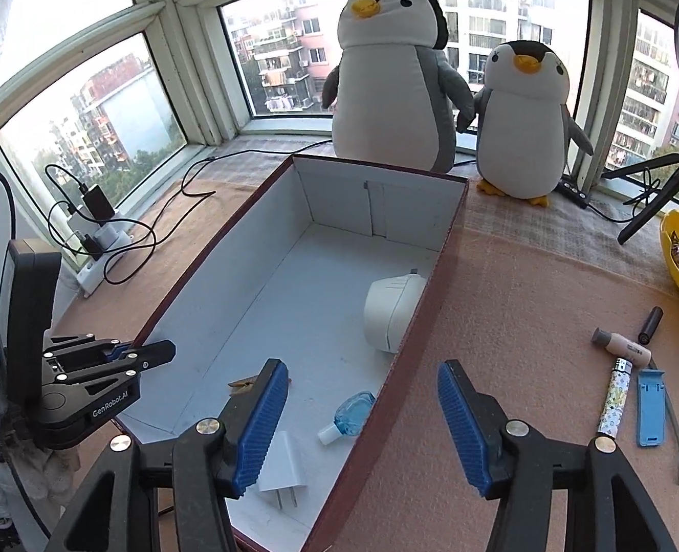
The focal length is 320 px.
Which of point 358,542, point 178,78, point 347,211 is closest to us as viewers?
point 358,542

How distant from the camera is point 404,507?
189 millimetres

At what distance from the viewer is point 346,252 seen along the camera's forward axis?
1.172ft

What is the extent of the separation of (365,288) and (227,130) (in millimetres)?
525

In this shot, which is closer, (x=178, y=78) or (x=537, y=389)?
(x=537, y=389)

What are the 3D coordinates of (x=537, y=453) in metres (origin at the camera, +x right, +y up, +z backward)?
(0.049, -0.044, -0.058)

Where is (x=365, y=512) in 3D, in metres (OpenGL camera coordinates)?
(0.017, -0.181, -0.192)

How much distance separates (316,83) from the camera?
0.522m

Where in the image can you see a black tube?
(651,324)

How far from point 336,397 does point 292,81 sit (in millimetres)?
572

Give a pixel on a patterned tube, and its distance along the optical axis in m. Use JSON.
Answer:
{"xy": [613, 398], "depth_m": 0.185}

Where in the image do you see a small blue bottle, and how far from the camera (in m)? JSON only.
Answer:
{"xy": [350, 414], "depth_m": 0.231}

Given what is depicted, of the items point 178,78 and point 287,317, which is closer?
point 287,317

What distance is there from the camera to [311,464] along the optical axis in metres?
0.223

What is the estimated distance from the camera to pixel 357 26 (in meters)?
0.287

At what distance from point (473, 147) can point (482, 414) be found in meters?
0.470

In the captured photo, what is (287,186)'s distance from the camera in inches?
13.05

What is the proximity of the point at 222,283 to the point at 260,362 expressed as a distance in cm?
8.3

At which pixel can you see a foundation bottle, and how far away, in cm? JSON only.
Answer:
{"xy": [621, 346], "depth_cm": 20.5}

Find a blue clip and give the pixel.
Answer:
(651,406)

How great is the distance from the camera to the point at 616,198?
34.1 cm

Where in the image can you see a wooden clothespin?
(243, 384)

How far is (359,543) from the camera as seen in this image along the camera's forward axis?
176 millimetres
